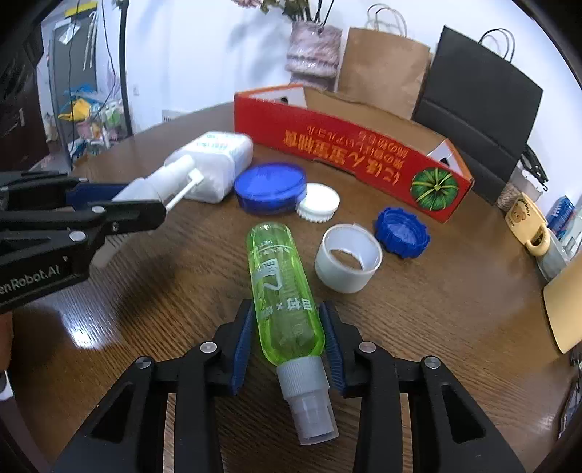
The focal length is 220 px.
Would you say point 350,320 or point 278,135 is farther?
point 278,135

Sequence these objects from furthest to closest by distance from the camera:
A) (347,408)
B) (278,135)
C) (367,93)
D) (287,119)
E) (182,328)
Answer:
(367,93) > (278,135) > (287,119) > (182,328) > (347,408)

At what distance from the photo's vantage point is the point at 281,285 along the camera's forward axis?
0.359ft

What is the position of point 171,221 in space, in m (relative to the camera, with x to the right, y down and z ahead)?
(-0.102, -0.022, 0.176)

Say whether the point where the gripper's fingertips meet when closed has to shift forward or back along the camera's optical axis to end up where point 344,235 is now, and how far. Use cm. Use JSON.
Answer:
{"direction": "forward", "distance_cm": 3.4}

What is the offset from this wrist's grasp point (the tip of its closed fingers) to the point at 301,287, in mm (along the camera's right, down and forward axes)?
(6, -16, -19)

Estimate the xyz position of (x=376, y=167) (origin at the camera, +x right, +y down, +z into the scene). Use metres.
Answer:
(0.103, -0.092, 0.234)

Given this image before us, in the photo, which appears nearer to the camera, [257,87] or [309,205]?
[309,205]

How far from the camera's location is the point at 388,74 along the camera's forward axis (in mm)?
346

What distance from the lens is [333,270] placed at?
0.14 metres

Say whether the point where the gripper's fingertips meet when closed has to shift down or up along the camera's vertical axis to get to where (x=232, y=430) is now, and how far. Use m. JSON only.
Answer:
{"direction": "down", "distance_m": 0.060}

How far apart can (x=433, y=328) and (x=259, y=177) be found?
19.5 cm

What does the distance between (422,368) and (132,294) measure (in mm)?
170

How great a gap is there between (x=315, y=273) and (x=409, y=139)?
0.38 metres

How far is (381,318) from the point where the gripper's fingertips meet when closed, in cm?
6.7

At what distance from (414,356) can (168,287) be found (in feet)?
0.57

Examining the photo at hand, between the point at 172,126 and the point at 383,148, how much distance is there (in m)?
0.36

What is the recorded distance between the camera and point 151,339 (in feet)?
0.36

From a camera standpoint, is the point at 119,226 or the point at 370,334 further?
the point at 370,334

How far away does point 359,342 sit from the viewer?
8.2cm

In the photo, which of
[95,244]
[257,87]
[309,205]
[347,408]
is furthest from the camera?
[257,87]

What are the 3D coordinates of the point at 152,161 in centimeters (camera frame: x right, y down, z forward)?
(-18.1, -11.4, 24.2)

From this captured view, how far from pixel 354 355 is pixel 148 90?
1496mm

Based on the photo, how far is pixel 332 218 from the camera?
0.20m

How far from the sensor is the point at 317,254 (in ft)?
0.56

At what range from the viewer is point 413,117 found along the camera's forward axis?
360mm

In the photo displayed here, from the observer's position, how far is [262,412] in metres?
0.10
